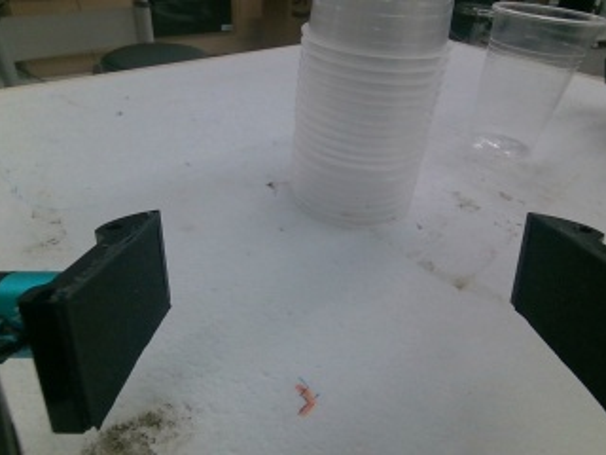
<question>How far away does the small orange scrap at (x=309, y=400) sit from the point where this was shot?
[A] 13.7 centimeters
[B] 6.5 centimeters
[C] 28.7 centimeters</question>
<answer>A</answer>
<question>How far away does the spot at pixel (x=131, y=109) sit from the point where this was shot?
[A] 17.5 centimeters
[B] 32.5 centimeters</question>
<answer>B</answer>
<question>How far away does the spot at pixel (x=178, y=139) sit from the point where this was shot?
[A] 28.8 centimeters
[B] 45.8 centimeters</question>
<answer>A</answer>
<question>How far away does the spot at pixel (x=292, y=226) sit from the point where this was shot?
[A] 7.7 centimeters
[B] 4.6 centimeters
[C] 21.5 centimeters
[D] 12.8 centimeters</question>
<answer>C</answer>
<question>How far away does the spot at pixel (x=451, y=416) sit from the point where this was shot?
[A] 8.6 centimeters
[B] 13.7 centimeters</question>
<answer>B</answer>
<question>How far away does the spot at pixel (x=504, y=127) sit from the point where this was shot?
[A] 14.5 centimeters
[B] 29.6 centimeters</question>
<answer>B</answer>
